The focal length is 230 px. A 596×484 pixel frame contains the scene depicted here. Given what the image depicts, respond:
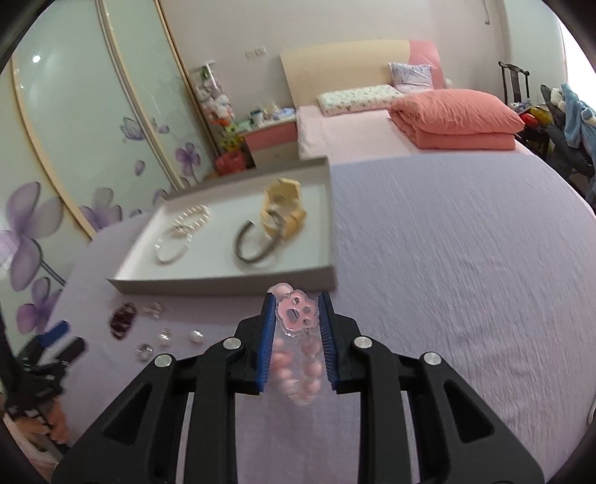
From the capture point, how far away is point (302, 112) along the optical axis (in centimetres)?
167.4

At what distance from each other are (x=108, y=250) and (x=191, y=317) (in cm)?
36.2

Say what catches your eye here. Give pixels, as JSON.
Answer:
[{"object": "ring", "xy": [144, 350]}, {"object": "pink bead bracelet", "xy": [298, 317]}]

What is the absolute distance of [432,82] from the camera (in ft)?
4.634

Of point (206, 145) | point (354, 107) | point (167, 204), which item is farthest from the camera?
point (206, 145)

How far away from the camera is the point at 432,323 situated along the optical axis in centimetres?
15.2

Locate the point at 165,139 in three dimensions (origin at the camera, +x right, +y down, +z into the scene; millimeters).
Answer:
(-944, -735, 1326)

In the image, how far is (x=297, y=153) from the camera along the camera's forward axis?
6.048ft

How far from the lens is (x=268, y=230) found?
25.2 cm

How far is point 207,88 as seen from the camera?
151.1 centimetres

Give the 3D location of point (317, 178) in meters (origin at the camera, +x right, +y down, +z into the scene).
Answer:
(0.029, -0.093, 0.330)

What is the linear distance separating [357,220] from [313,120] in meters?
1.486

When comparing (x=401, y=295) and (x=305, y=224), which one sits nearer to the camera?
(x=401, y=295)

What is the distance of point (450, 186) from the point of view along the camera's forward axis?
0.257 meters

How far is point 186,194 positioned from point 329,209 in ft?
0.903

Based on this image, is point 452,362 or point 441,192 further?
point 441,192

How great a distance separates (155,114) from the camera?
1207mm

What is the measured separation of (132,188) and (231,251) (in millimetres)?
1199
